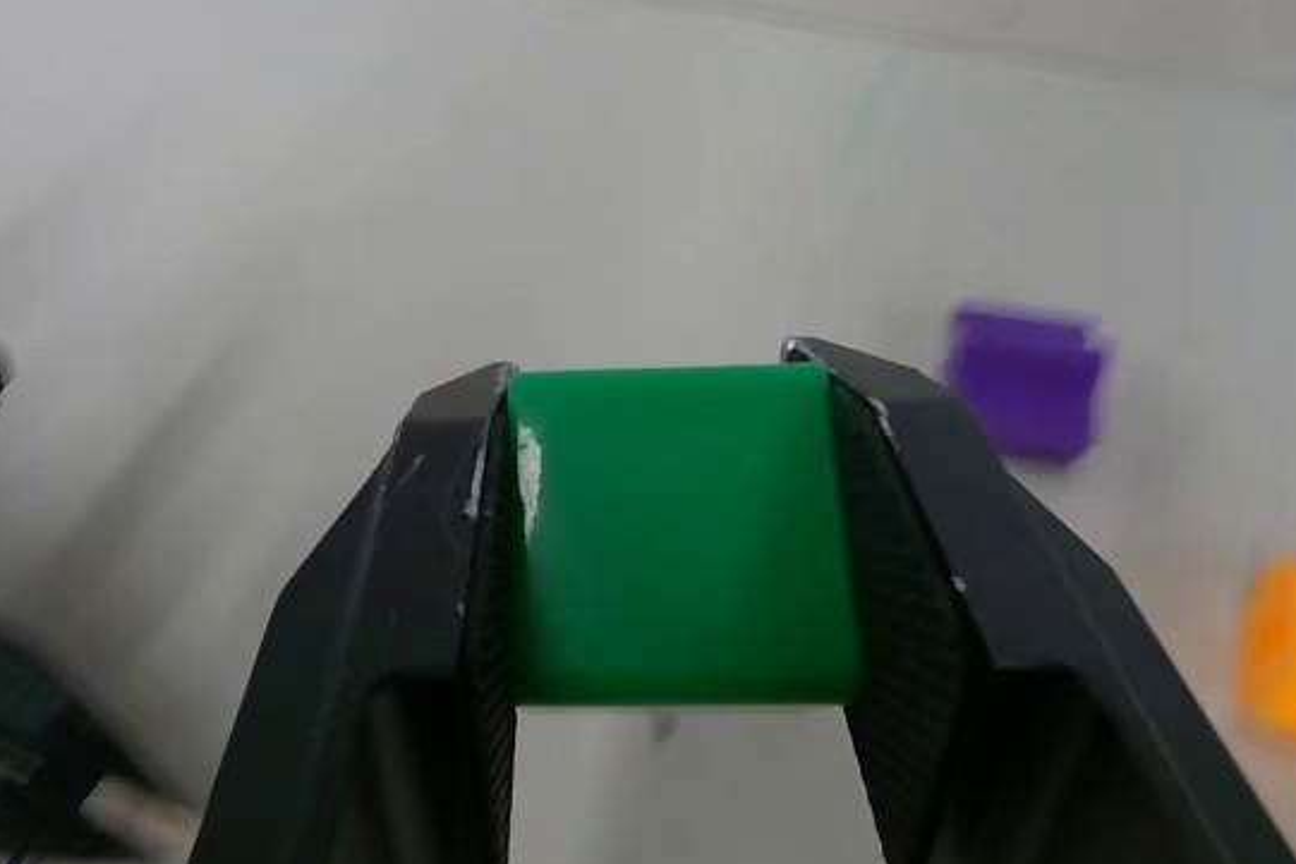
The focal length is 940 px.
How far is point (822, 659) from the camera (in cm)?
7.5
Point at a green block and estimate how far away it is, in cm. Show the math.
Position in the image: (681, 530)
Opposite edges: (682, 369), (690, 704)
Size in pixels = sqrt((690 - 682)^2 + (704 - 369)^2) = 335 px
Actual size ≈ 2.8 cm
Distance = focal length * actual size / size in pixels = 940 * 2.8 / 335 = 7.9 cm
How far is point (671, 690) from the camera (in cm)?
7.6
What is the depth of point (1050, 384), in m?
0.196
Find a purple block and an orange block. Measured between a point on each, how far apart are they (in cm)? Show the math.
Purple block: pixel (1024, 381), depth ≈ 19.7 cm
Orange block: pixel (1290, 647), depth ≈ 15.9 cm
Offset across the image ≈ 5.1 cm
Depth offset = 19.7 - 15.9 = 3.8 cm
Total distance = sqrt(offset across the image^2 + depth offset^2) = sqrt(5.1^2 + 3.8^2) = 6.4 cm
